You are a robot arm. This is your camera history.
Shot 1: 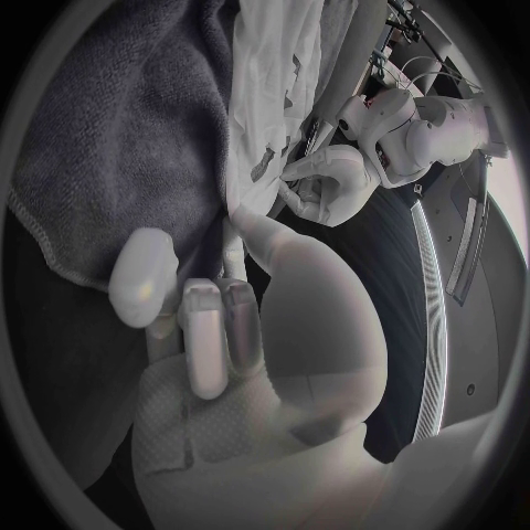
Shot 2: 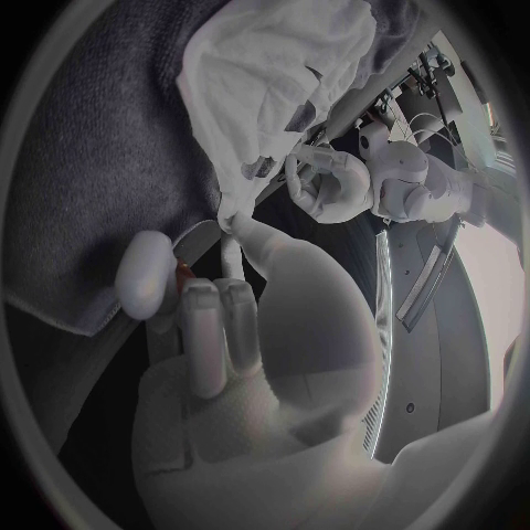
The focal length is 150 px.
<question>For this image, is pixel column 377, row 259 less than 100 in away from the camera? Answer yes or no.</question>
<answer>yes</answer>
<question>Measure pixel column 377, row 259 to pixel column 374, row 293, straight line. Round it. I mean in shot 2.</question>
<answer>approx. 17 in</answer>
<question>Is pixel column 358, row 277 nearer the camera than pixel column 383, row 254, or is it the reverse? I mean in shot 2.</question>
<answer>pixel column 358, row 277</answer>
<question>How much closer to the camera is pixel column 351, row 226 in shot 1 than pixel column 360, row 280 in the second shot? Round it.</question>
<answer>15 in</answer>
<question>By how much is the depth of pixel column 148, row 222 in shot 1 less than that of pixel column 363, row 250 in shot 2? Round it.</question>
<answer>57 in</answer>
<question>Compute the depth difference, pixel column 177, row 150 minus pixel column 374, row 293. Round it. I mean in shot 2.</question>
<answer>approx. -57 in</answer>
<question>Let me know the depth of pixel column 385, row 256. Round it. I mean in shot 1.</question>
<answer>approx. 41 in</answer>
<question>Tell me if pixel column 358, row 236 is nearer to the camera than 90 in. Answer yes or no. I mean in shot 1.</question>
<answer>yes</answer>
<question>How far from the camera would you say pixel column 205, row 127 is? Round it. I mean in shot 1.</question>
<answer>approx. 3 in</answer>
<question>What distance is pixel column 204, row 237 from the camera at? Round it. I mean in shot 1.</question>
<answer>approx. 5 in</answer>
